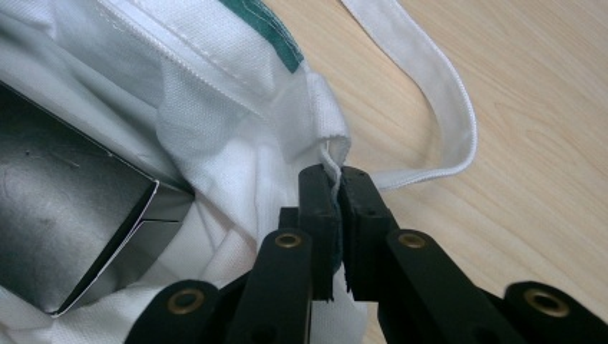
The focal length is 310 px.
Query: camera to the handle strap near (430, 92) distance pls
Answer in a sentence.
Result: From the viewpoint of this photo, the handle strap near (430, 92) is 7.4 in away.
Query: So how far away from us is the point at (72, 53) in this picture? Answer in a sentence.
Result: The camera's distance to the point at (72, 53) comes out to 6.0 in.
Query: If you measured from the camera, would the point at (50, 49) or the point at (354, 231) be closer? Answer in a sentence.
Result: Checking the point at (50, 49) against the point at (354, 231), the one with less depth is the point at (354, 231).
Query: Determine whether the point at (571, 232) or the point at (93, 138) is closer to the camera. Answer in a sentence.
Result: For the point at (571, 232) versus the point at (93, 138), closer to the camera is the point at (93, 138).
Query: how far is it the handle strap near (430, 92) to the point at (354, 231)
Answer in a sentence.
Result: The Euclidean distance from the handle strap near (430, 92) to the point at (354, 231) measures 5.6 in.
Query: Is the point at (131, 122) less than 3.3 in from the camera? True or false?
Result: false
